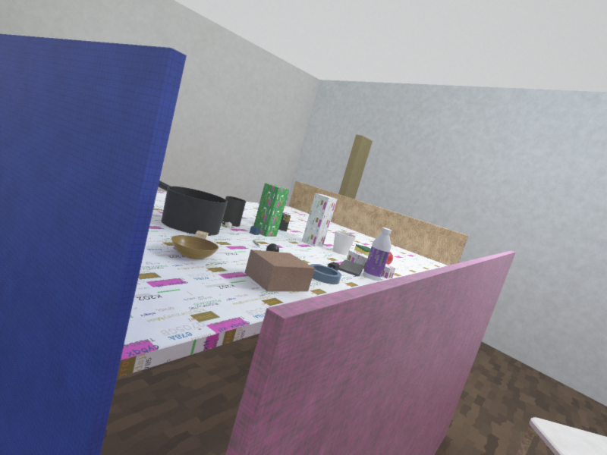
the bowl @ (193, 244) camera distance	1014 mm
d(the bowl @ (193, 244), the box @ (279, 271))	287 mm
the box @ (279, 271) depth	872 mm
closest to lens, the cup @ (343, 242) or the point at (89, 142)	The point at (89, 142)
Euclidean the cup @ (343, 242)–the point at (267, 275)	677 mm
farthest of the point at (173, 268) and the point at (133, 390)	The point at (133, 390)
